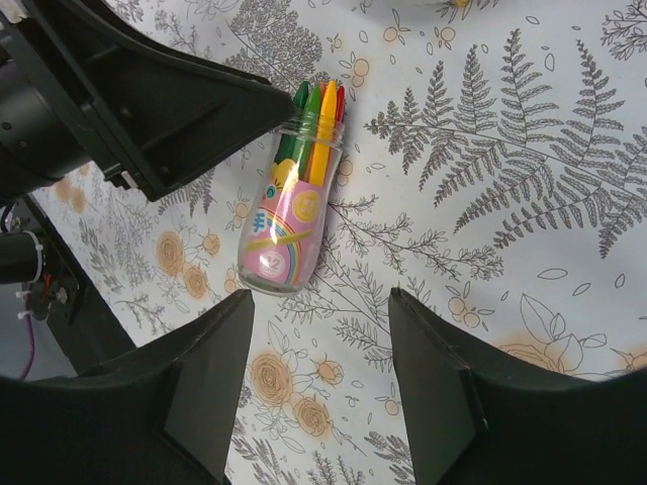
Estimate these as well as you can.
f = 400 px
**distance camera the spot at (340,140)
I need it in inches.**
~9.0 in

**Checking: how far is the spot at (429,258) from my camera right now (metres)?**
~0.222 m

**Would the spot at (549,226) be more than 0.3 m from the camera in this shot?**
no

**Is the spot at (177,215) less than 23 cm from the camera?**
no

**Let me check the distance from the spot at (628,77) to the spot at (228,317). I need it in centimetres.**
~19.0 cm

